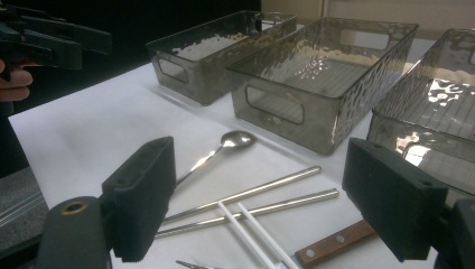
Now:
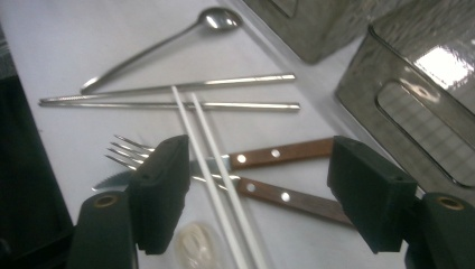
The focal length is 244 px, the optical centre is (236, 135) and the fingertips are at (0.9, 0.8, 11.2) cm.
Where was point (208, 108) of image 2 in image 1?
[255, 214]
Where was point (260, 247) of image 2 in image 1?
out of view
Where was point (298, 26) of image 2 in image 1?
[307, 129]
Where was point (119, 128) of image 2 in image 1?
[172, 255]
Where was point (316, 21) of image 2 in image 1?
[322, 122]
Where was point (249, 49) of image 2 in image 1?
[271, 157]
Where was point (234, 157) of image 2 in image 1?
[302, 254]
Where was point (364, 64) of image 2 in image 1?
[380, 139]
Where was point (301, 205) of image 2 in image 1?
out of view
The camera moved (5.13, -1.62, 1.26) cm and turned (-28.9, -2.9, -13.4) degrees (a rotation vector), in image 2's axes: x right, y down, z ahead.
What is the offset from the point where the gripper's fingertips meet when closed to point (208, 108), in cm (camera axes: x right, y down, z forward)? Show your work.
Match in image 1: (255, 214)
Lens distortion: small
Corrected for the turn = (255, 214) rotated by (28.9, 2.9, 13.4) degrees = (263, 93)
Parallax in x = 263 − 208 = 55 px
Pixels from centre = 263 − 236 = 27 px
Depth = (focal length × move right − pixels from centre × move ahead) ÷ parallax = (244 × 5.13 − 27 × 1.26) ÷ 55 = (1251.72 − 34.02) ÷ 55 = 1217.7 ÷ 55 = 22.1 cm
Right of the camera = (x − centre x) × depth ÷ focal length = (208 − 236) × 22.1 ÷ 244 = -2.5 cm
Down from the camera = (y − centre y) × depth ÷ focal length = (108 − 135) × 22.1 ÷ 244 = -2.4 cm
From the fingertips = (right, down, depth) − fingertips = (-2.5, -2.4, 22.1) − (0.9, 0.8, 11.2) = (-3.4, -3.2, 10.9) cm
Between the fingers? no
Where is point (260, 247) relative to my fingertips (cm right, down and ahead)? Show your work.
Match in image 1: out of view, so can't triangulate
Depth by eye ≈ 17.7 cm
Right of the camera = (x − centre x) × depth ÷ focal length = (260 − 236) × 17.7 ÷ 244 = 1.7 cm
Down from the camera = (y − centre y) × depth ÷ focal length = (247 − 135) × 17.7 ÷ 244 = 8.1 cm
From the fingertips = (right, down, depth) − fingertips = (1.7, 8.1, 17.7) − (0.9, 0.8, 11.2) = (0.8, 7.3, 6.5) cm
Between the fingers? no
